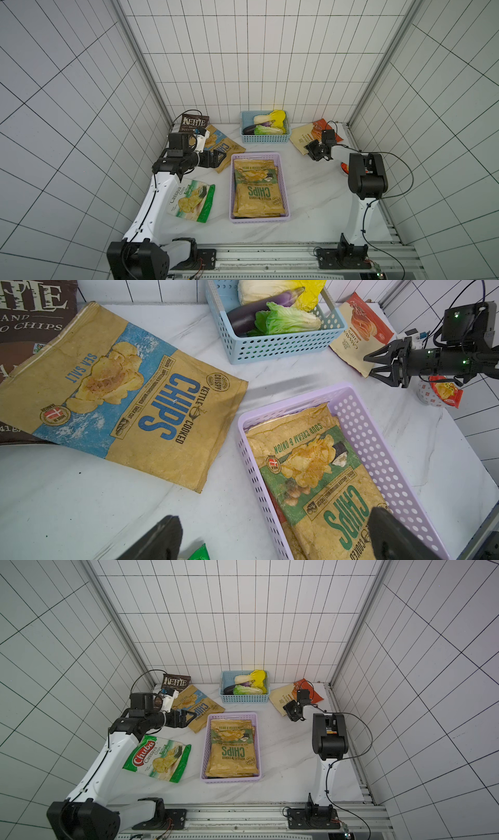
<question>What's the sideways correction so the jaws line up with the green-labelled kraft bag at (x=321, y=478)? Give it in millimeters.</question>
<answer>Close to 101mm right.</answer>
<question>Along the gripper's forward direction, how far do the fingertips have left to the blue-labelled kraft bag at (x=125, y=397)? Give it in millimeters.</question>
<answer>207mm.</answer>
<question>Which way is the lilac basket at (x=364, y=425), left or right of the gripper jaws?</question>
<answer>Right, judging by the image.</answer>
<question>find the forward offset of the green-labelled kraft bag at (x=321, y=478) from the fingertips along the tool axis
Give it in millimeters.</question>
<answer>The green-labelled kraft bag at (x=321, y=478) is 185mm ahead.</answer>
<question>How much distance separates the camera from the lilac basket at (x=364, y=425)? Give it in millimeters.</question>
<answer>Its depth is about 368mm.</answer>
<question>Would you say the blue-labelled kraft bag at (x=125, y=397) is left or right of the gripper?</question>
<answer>Easy: left.</answer>
